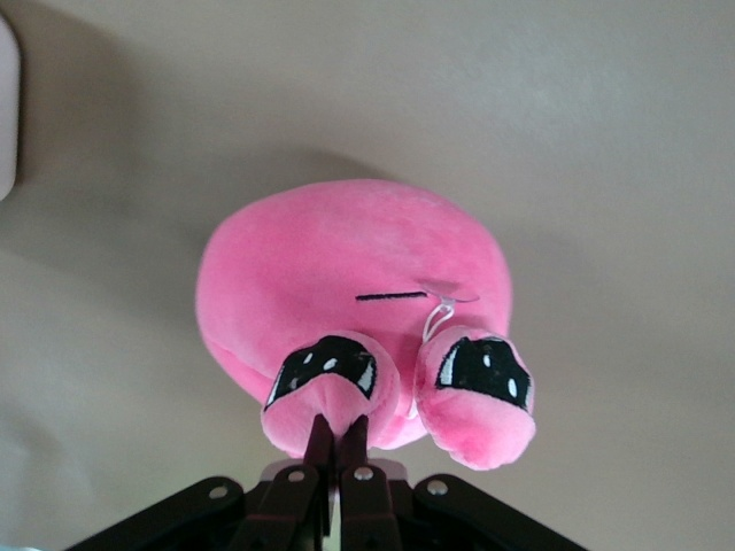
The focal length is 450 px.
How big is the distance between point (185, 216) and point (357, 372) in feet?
1.129

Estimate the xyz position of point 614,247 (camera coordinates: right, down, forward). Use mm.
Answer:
(229, -28, 412)

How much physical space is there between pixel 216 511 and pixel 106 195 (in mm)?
434

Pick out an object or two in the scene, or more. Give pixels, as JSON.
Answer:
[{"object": "toy", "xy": [346, 277]}]

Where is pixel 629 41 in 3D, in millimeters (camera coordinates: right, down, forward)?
(206, -187, 349)

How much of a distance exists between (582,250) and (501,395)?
0.956 ft

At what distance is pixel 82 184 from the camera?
442 mm

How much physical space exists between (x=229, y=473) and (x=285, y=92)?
0.471m

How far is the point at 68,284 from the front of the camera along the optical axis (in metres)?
0.488

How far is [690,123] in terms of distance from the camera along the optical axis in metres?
0.367

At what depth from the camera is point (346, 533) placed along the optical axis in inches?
3.46

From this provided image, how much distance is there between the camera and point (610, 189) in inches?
15.49

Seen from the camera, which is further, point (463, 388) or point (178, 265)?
point (178, 265)

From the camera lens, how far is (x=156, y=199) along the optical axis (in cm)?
44.1

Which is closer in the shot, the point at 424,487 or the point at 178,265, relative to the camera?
the point at 424,487

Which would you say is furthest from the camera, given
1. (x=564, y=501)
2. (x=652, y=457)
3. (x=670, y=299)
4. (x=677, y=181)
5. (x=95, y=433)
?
(x=95, y=433)

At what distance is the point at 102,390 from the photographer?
54.1 cm

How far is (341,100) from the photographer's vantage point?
1.274 ft
